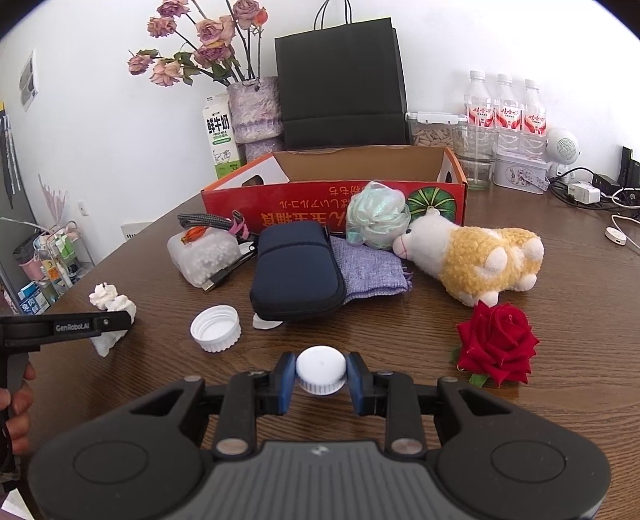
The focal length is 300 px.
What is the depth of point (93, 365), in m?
0.22
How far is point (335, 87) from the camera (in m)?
0.48
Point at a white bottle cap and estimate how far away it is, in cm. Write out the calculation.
Pixel: (321, 367)
Opposite edges: (321, 345), (321, 395)
Size in pixels = 395 - 345 = 50 px
Actual size ~ 2.2 cm
Distance from the camera = focal length * actual size / size in pixels = 300 * 2.2 / 50 = 13.2 cm
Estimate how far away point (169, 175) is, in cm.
87.3
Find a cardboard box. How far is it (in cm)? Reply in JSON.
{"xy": [263, 177], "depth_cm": 48.6}
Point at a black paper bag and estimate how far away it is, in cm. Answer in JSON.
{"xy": [341, 80], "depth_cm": 46.6}
